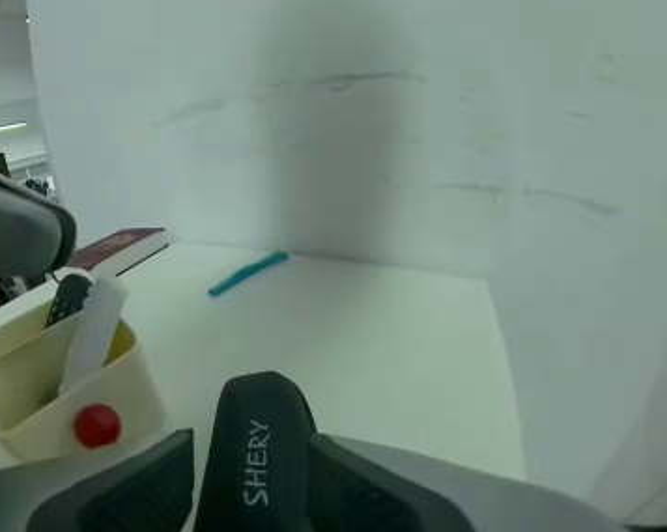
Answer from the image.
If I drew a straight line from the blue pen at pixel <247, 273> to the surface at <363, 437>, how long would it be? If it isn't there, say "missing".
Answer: approx. 29.8 centimeters
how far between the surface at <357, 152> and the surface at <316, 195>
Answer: approx. 9.1 centimeters
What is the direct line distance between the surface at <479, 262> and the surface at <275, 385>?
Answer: approx. 36.6 centimeters
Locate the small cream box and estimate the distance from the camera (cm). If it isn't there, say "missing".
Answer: <55, 374>, 12.4 centimeters
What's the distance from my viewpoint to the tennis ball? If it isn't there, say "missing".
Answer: missing
